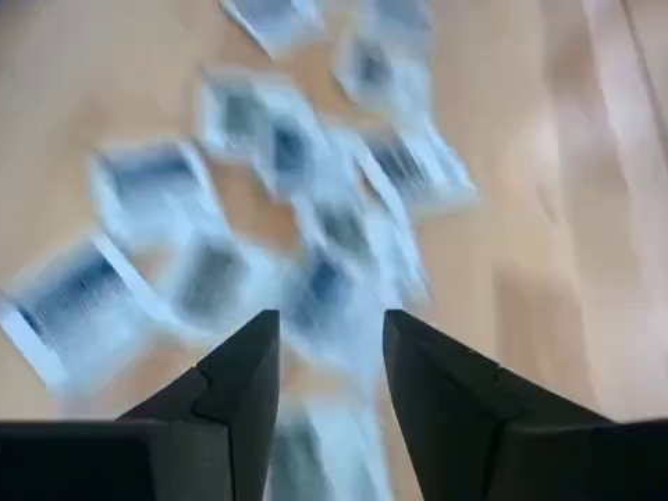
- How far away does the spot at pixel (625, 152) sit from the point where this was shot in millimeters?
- 296 millimeters.
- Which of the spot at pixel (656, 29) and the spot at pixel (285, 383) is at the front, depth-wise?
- The spot at pixel (285, 383).
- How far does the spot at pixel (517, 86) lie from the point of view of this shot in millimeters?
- 300 millimeters.
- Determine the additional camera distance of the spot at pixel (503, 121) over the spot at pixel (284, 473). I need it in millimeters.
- 123 millimeters.
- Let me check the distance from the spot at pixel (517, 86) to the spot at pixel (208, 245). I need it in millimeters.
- 227 millimeters.
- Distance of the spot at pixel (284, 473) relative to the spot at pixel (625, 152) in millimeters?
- 280 millimeters.
